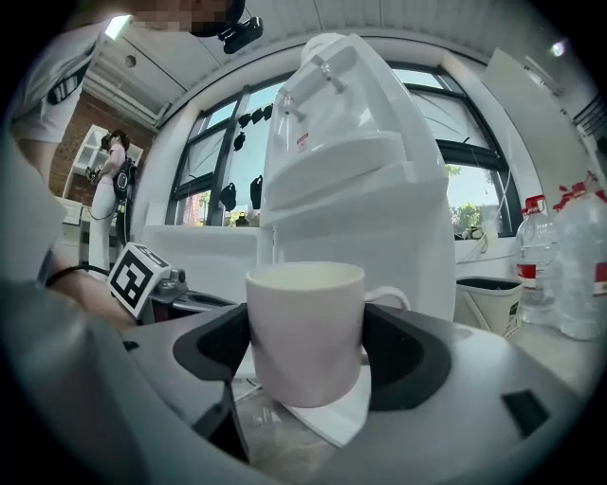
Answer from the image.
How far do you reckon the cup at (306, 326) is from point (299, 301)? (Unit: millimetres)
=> 13 mm
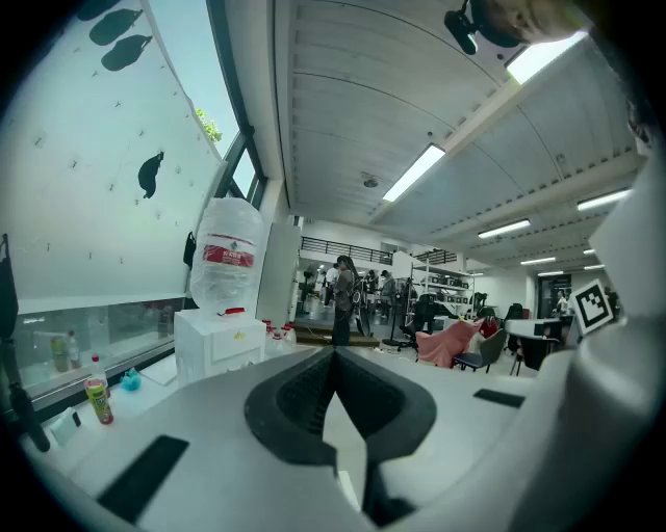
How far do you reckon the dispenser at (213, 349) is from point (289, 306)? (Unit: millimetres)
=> 1892 mm
